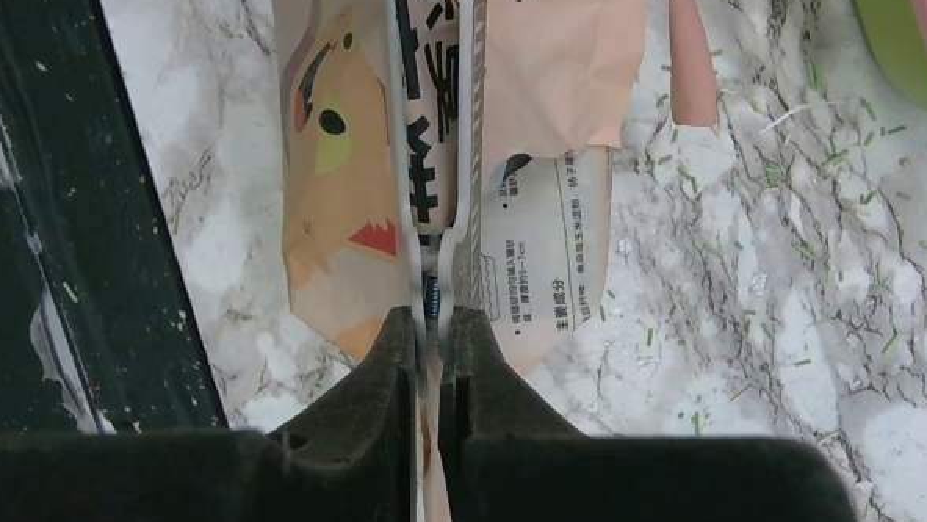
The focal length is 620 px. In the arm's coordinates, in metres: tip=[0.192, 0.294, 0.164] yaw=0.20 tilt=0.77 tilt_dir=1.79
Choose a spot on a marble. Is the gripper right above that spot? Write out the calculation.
Marble: pixel (786, 295)
Where the gripper would land: (439, 318)
Gap right in the picture ≈ 0.162 m
Gap up in the picture ≈ -0.025 m (as if seen from straight overhead; perspective puts the point's pixel above the landing spot)
Picture right, in the arm's axes = (cos(yaw), sin(yaw)) = (cos(0.20), sin(0.20)) = (0.980, 0.199)
Picture up, in the arm's axes = (-sin(yaw), cos(yaw)) = (-0.199, 0.980)
Move = gap right × picture right + gap up × picture up = 0.162 × (0.980, 0.199) + (-0.025) × (-0.199, 0.980) = (0.164, 0.008) m
Target = tip + move = (0.192, 0.294) + (0.164, 0.008) = (0.356, 0.302) m
Distance to move = √(0.164² + 0.008²) = 0.164 m
Lined up (within 0.02 m)? 0.164 ≥ 0.02, so no
